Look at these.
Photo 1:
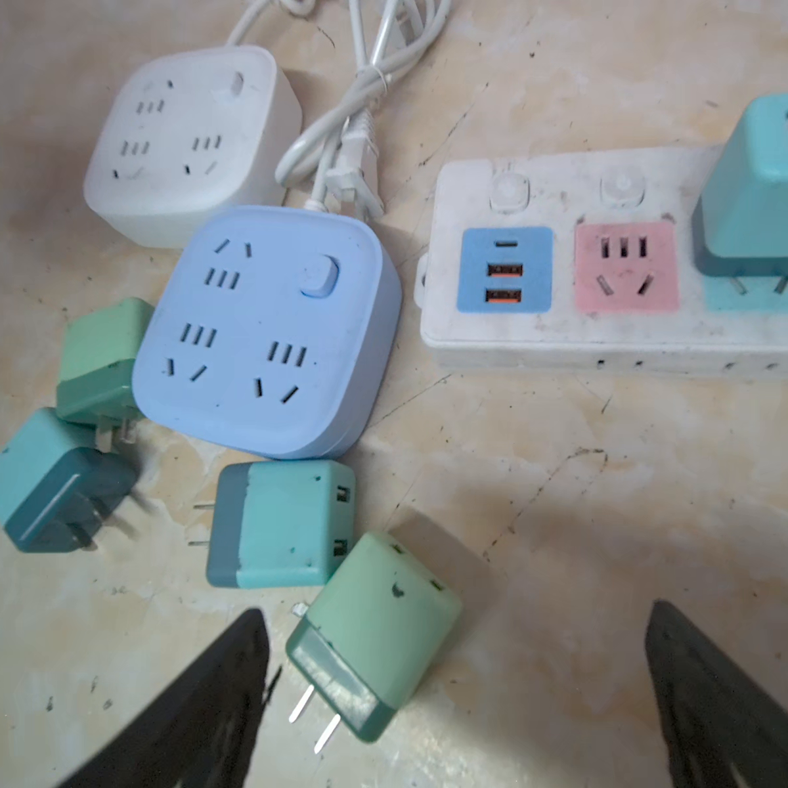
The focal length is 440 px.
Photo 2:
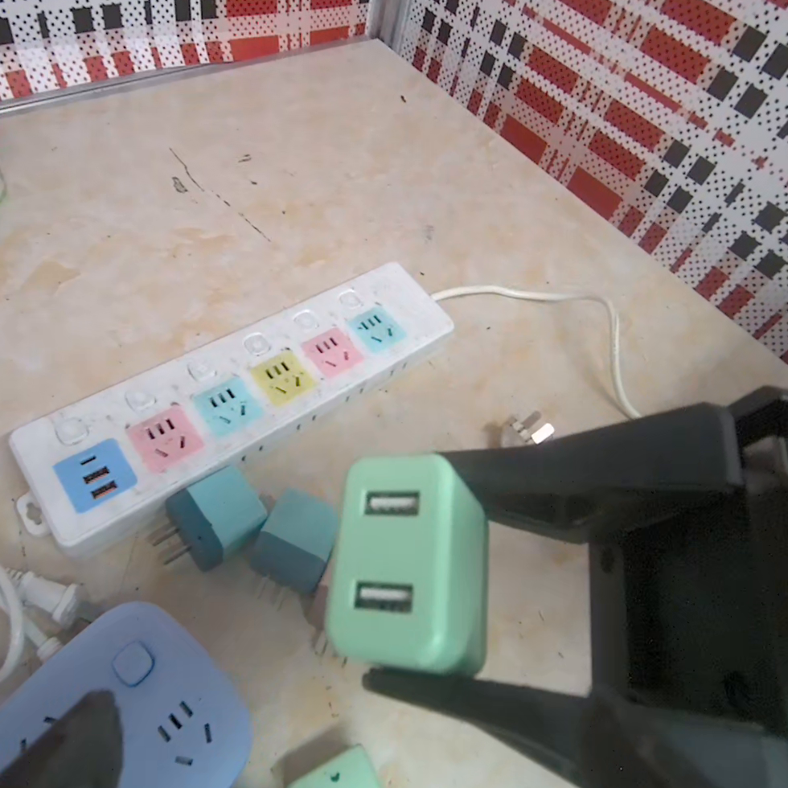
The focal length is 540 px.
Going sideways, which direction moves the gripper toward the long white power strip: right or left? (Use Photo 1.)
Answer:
right
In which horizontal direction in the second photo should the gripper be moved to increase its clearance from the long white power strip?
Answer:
right
